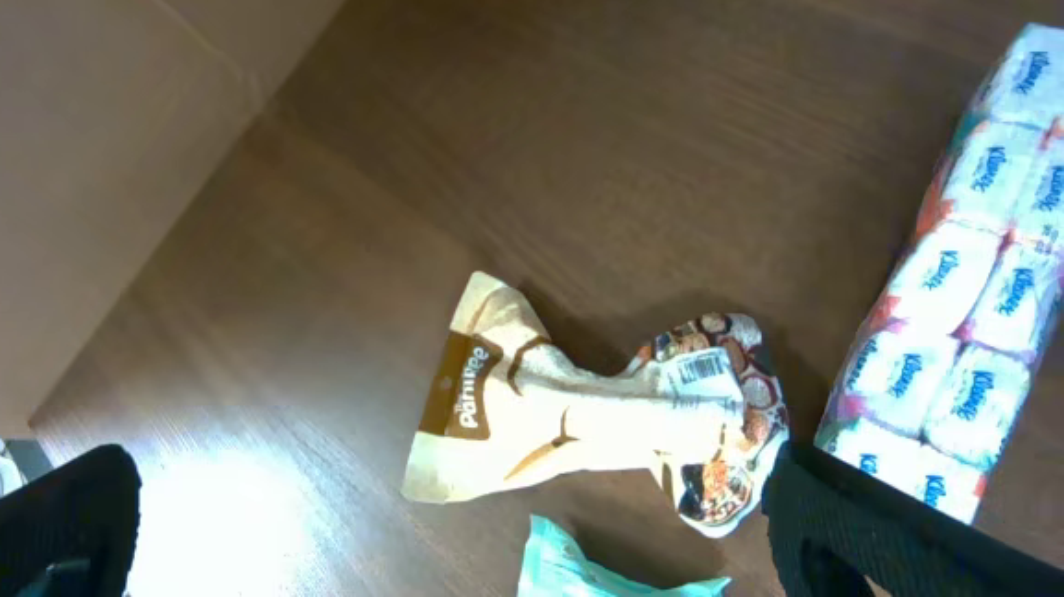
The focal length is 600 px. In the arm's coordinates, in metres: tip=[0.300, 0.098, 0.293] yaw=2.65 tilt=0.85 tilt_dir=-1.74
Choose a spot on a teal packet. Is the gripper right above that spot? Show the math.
Teal packet: at (544, 570)
Going straight down, the gripper lands at: (641, 475)
Error right in the picture ≈ -0.055 m
Error up in the picture ≈ -0.051 m
Picture right, in the arm's axes = (cos(yaw), sin(yaw)) = (cos(2.65), sin(2.65)) = (-0.882, 0.472)
Picture up, in the arm's axes = (-sin(yaw), cos(yaw)) = (-0.472, -0.882)
Move = error right × picture right + error up × picture up = -0.055 × (-0.882, 0.472) + (-0.051) × (-0.472, -0.882) = (0.073, 0.019) m
Goal = tip + move = (0.300, 0.098) + (0.073, 0.019) = (0.373, 0.117) m
Length of the move = √(0.073² + 0.019²) = 0.075 m
Lined up (within 0.02 m)? 0.075 ≥ 0.02, so no
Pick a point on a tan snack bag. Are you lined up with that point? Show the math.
Tan snack bag: at (530, 421)
Going straight down, the gripper lands at: (641, 475)
Error right in the picture ≈ -0.060 m
Error up in the picture ≈ 0.031 m
Picture right, in the arm's axes = (cos(yaw), sin(yaw)) = (cos(2.65), sin(2.65)) = (-0.882, 0.472)
Picture up, in the arm's axes = (-sin(yaw), cos(yaw)) = (-0.472, -0.882)
Move = error right × picture right + error up × picture up = -0.060 × (-0.882, 0.472) + 0.031 × (-0.472, -0.882) = (0.038, -0.056) m
Goal = tip + move = (0.300, 0.098) + (0.038, -0.056) = (0.338, 0.042) m
Length of the move = √(0.038² + (-0.056)²) = 0.068 m
Lined up (within 0.02 m)? 0.068 ≥ 0.02, so no
